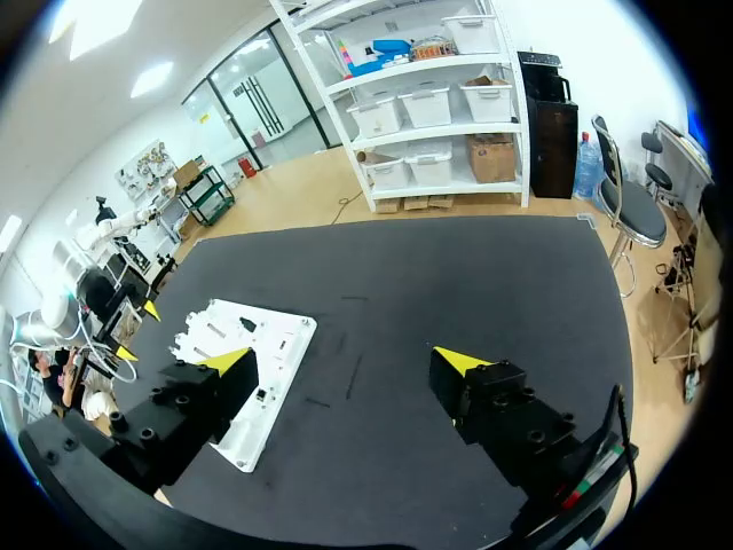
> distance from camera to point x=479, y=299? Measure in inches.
11.0 inches
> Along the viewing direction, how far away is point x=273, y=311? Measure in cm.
40.3 centimeters
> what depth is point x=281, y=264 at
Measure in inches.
19.4 inches
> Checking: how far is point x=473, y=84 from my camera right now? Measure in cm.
92.2 centimeters
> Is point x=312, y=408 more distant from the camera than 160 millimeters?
Yep
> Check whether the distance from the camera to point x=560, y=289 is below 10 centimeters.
Nope
